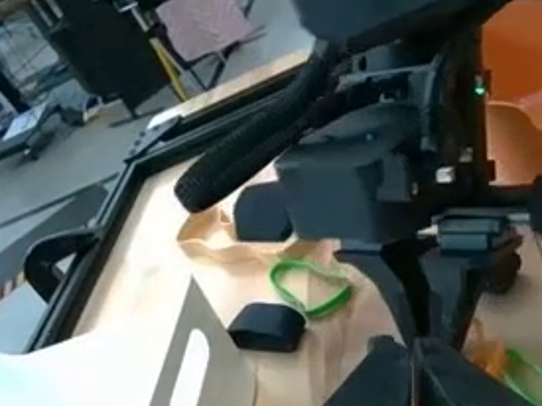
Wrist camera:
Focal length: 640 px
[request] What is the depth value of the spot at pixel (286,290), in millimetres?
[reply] It's roughly 420 millimetres from the lens.
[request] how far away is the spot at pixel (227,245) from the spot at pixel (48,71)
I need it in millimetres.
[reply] approx 4779 millimetres
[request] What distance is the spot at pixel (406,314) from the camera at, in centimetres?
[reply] The spot at pixel (406,314) sits about 29 centimetres away.
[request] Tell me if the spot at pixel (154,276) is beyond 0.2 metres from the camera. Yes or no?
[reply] yes
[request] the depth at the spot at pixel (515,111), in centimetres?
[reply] I'd estimate 32 centimetres.
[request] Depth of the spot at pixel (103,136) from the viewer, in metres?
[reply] Roughly 3.94 metres from the viewpoint.
